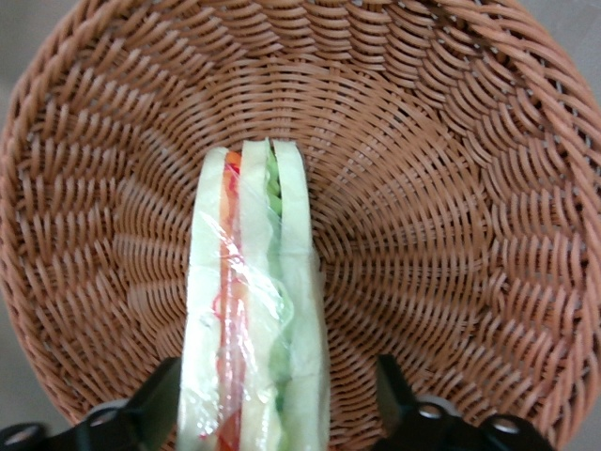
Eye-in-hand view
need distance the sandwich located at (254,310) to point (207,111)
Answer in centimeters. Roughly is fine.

~12 centimeters

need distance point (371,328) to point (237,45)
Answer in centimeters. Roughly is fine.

~17 centimeters

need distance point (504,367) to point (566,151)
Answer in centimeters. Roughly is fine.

~10 centimeters

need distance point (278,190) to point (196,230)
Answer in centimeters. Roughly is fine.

~4 centimeters

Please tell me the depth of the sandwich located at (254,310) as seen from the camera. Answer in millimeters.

~132 millimeters

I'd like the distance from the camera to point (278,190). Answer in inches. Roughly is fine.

~6 inches

